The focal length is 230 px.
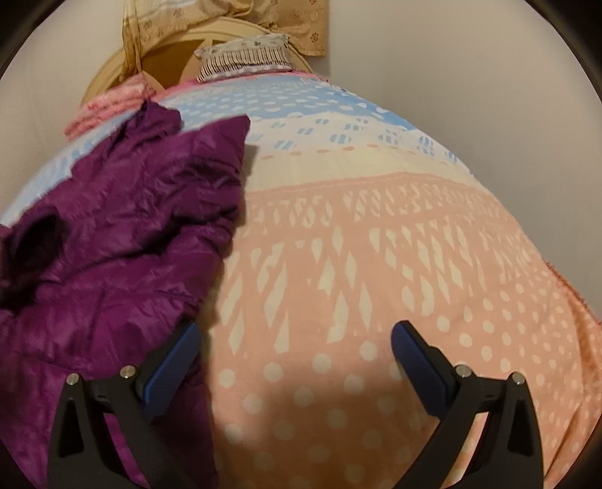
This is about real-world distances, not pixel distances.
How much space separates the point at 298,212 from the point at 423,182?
0.148 m

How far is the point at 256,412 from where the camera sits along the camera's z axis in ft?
0.302

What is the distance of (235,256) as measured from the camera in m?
0.159

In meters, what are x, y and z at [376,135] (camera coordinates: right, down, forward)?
(0.123, -0.185, 0.300)

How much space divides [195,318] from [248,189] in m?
0.140

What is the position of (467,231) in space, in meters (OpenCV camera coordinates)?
(0.157, -0.024, 0.166)

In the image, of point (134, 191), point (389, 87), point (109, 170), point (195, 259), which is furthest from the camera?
point (389, 87)

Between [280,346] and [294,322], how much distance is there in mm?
16

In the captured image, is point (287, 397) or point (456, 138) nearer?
point (287, 397)

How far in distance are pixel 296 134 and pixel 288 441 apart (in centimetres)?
34.6

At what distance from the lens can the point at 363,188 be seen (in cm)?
20.8

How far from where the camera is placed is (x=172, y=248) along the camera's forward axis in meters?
0.143

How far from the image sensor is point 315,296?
134 mm

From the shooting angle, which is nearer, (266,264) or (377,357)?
(377,357)

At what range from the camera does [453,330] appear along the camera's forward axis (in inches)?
4.25

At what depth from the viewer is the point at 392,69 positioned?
1.169m

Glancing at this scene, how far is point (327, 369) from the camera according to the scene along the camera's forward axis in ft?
0.342

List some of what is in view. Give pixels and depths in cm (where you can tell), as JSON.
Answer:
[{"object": "cuff", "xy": [36, 241]}, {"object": "pink patterned blanket", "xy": [376, 263], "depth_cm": 14.7}]
